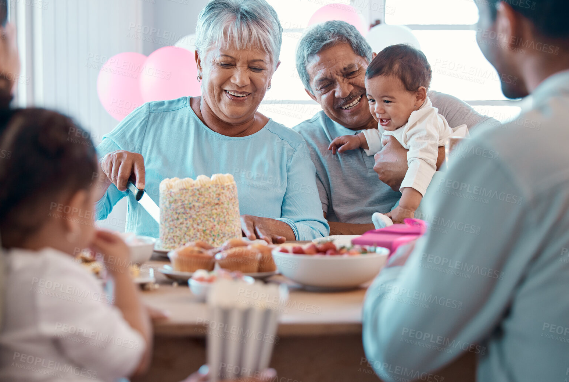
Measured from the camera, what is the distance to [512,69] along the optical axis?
77cm

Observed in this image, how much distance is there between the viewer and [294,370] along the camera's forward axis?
815 mm

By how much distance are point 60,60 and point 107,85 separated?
307mm

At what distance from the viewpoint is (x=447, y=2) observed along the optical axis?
12.5 ft

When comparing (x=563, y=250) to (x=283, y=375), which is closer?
(x=563, y=250)

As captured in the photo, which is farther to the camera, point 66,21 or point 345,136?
point 66,21

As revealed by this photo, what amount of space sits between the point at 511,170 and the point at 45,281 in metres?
0.59

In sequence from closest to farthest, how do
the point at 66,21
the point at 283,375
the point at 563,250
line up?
the point at 563,250, the point at 283,375, the point at 66,21

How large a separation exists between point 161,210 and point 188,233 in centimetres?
10

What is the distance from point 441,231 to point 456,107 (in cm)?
176

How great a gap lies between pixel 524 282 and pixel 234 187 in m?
0.78

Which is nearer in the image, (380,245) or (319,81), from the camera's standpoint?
(380,245)

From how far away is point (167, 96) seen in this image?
300 cm

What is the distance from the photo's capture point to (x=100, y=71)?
338 cm

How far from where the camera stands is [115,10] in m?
3.69

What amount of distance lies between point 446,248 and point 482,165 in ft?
0.36

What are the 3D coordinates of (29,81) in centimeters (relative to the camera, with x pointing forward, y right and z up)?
(278, -139, 60)

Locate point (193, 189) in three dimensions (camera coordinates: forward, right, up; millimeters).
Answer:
(1234, -219, 3)

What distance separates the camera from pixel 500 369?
70 cm

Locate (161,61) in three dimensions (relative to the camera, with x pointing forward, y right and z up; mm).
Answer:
(2929, -701, 738)

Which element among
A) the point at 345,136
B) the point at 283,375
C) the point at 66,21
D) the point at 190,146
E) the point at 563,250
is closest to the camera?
the point at 563,250

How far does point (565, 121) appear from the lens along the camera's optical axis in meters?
0.63

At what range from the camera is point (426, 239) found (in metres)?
0.67
